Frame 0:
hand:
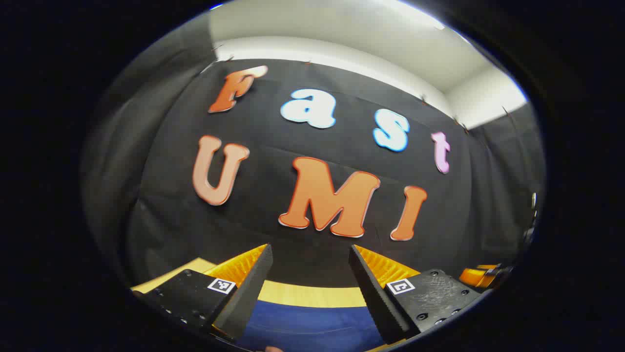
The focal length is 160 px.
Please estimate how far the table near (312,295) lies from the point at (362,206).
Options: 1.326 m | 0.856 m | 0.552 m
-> 0.552 m
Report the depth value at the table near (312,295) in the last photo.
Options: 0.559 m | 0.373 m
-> 0.559 m
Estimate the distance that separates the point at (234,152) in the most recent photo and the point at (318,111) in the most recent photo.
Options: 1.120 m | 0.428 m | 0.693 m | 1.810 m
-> 0.428 m
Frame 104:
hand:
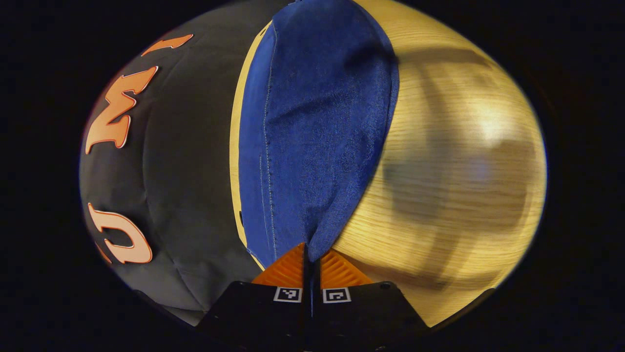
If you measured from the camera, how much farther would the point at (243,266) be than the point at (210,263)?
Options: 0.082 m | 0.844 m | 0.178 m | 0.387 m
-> 0.082 m
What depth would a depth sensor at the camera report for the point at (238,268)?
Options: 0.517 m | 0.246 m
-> 0.517 m
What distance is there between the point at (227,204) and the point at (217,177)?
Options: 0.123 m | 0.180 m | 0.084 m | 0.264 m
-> 0.123 m
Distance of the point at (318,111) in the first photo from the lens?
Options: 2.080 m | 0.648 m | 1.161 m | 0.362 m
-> 0.648 m
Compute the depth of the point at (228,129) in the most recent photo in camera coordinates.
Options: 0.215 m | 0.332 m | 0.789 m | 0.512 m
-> 0.512 m
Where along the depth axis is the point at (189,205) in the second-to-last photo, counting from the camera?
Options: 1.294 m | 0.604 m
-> 0.604 m
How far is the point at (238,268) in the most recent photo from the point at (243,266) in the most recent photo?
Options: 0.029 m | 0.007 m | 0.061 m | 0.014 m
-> 0.029 m
